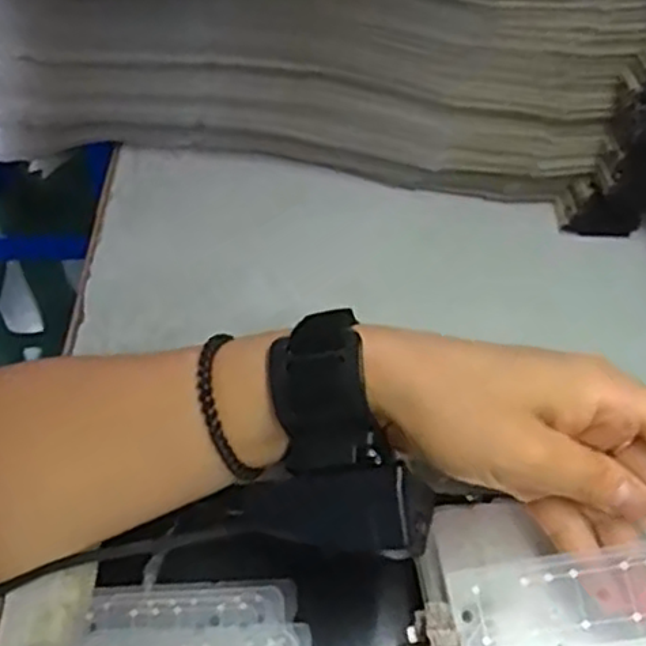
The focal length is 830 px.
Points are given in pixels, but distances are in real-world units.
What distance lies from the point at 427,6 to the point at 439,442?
25.1cm

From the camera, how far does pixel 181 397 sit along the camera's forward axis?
0.32m

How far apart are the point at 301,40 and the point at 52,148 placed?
0.594 ft

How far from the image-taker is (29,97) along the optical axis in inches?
19.98

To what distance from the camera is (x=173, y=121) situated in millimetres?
507

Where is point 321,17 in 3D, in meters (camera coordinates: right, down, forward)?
(-0.001, -0.166, 0.450)

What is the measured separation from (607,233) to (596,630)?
0.28m

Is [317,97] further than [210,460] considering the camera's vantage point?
Yes

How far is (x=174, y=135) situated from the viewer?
517 mm

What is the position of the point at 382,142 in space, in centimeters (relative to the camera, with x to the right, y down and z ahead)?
(3.6, -10.8, 49.7)

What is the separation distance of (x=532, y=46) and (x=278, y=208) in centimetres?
16.9

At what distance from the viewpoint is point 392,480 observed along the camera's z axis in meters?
0.31

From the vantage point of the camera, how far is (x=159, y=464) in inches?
12.86

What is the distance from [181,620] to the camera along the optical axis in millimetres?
345

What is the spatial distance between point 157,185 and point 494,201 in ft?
0.69

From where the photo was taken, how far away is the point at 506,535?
34.4 cm

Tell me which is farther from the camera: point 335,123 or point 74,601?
point 335,123

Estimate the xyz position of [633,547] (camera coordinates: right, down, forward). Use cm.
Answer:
(11.4, 8.3, 30.6)

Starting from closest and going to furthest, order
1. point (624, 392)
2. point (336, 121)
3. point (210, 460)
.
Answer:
point (624, 392) < point (210, 460) < point (336, 121)

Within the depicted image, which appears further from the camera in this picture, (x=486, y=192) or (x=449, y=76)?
(x=486, y=192)

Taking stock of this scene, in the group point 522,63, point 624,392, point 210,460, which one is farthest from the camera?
point 522,63

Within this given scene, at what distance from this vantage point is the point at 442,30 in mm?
442

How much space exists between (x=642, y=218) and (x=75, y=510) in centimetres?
38.3
